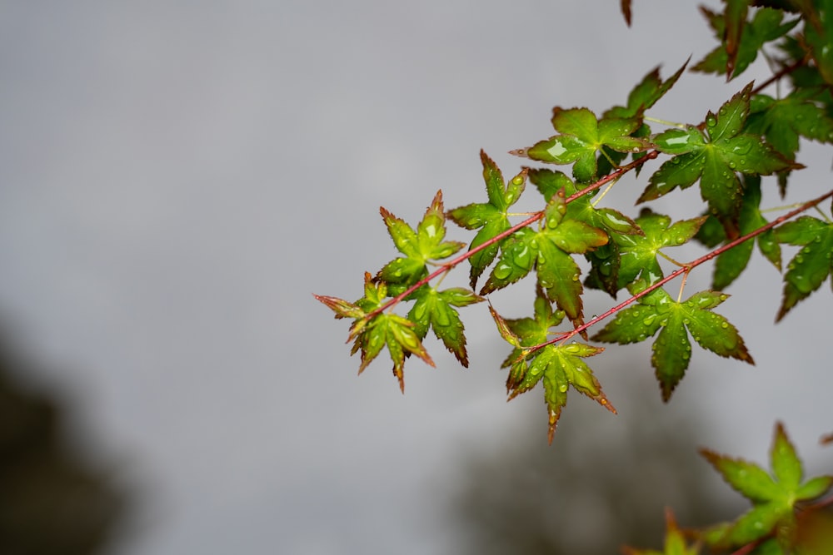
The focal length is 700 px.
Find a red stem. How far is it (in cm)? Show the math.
Pixel: (507, 233)
Opposite edges: (365, 318), (657, 151)
Span in pixels = sqrt((657 - 365)^2 + (318 - 151)^2) = 336 px
Physical span ≈ 9.0 cm
Depth = focal length * physical span / span in pixels = 700 * 9.0 / 336 = 18.8 cm
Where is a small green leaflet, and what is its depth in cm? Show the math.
Pixel: (675, 332)
Opposite edges: (600, 330), (741, 339)
Span in pixels = sqrt((741 - 600)^2 + (339 - 330)^2) = 141 px
Physical span ≈ 4.0 cm
Depth = focal length * physical span / span in pixels = 700 * 4.0 / 141 = 19.9 cm
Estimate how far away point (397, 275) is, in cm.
19.0
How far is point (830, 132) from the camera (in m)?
0.193
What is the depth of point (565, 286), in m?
0.188
